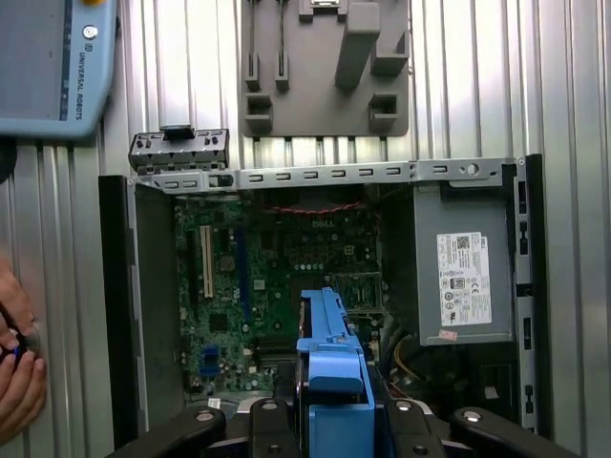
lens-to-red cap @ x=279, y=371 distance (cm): not visible
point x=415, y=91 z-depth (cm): 48
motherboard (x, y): x=278, y=287
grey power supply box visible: yes
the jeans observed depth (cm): not in the image
